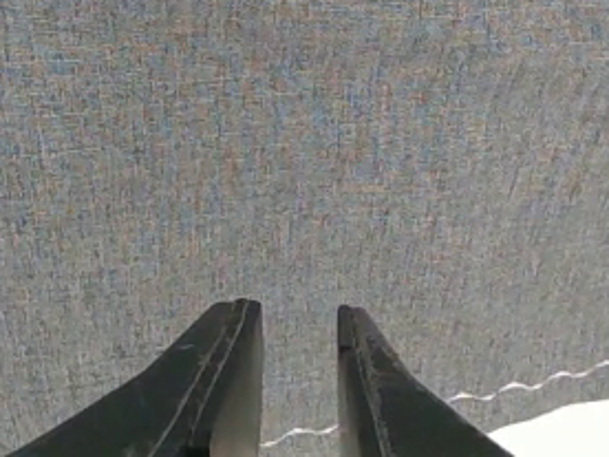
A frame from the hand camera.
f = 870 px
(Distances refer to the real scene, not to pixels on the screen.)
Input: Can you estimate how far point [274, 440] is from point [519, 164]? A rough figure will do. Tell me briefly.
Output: 14 centimeters or so.
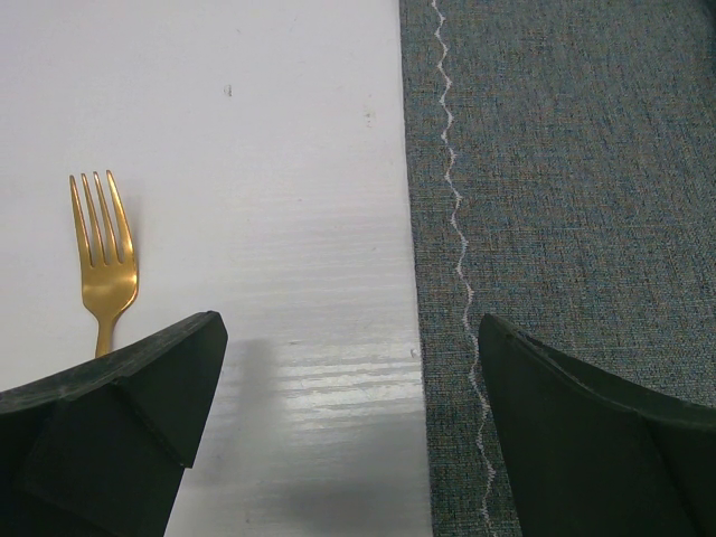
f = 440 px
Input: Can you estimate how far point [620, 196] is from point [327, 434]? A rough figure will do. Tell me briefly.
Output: 17 centimeters or so.
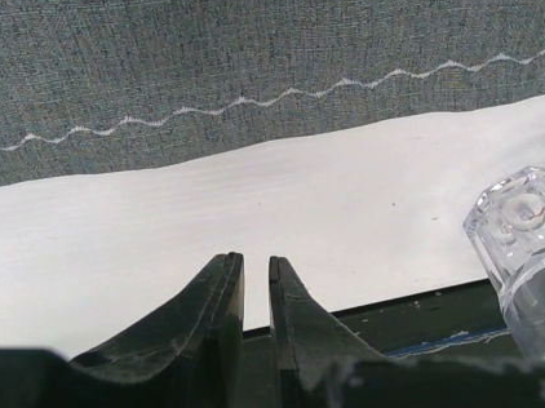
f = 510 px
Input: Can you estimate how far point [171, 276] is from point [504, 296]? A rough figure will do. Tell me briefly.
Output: 17 centimeters or so.
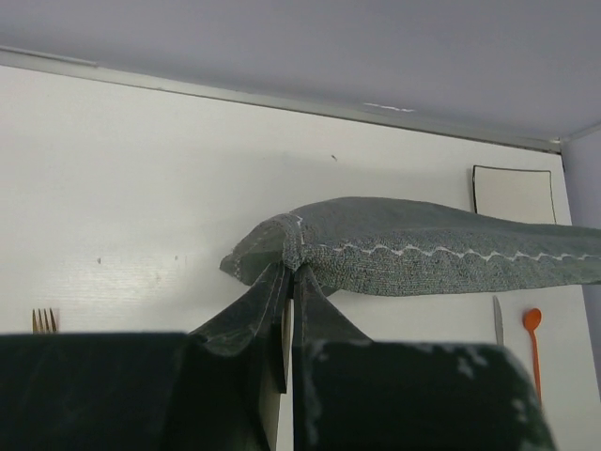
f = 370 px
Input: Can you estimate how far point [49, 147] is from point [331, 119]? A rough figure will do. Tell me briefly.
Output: 41 centimeters or so.
